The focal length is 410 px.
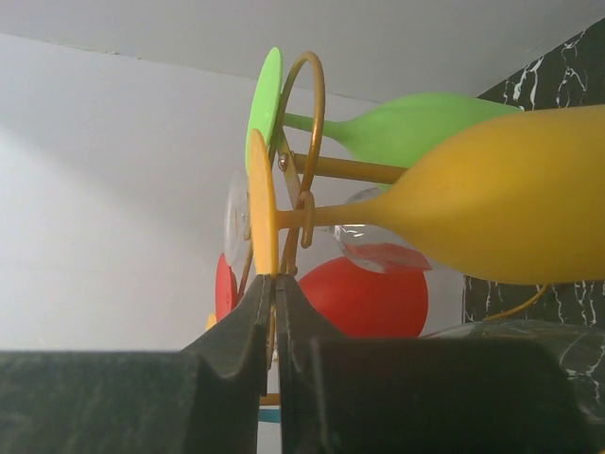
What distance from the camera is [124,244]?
0.53 meters

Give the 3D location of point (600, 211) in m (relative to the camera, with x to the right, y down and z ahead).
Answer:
(0.112, -0.006, 0.159)

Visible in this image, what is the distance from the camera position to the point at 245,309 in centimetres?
10.4

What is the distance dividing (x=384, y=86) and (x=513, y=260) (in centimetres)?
48.4

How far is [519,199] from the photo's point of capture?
158 mm

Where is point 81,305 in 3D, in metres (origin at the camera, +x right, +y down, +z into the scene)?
(-0.281, 0.100, 0.503)

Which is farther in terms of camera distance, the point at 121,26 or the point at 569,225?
the point at 121,26

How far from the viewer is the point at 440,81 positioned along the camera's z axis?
574 mm

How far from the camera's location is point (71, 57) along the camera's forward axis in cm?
53.5

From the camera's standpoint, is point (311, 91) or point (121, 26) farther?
point (311, 91)

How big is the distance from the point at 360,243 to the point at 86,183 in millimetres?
393

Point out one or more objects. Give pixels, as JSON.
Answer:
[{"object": "yellow wine glass", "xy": [540, 194]}, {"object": "wine glass rack", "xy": [316, 105]}]

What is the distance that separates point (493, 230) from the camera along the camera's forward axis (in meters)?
0.16

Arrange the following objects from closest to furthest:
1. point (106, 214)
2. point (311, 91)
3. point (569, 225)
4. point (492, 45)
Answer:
1. point (569, 225)
2. point (492, 45)
3. point (106, 214)
4. point (311, 91)

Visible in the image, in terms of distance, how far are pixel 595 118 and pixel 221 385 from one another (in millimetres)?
189

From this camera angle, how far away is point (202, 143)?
1.862 feet

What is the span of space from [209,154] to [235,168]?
4.2 cm

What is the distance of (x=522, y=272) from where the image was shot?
0.17 meters
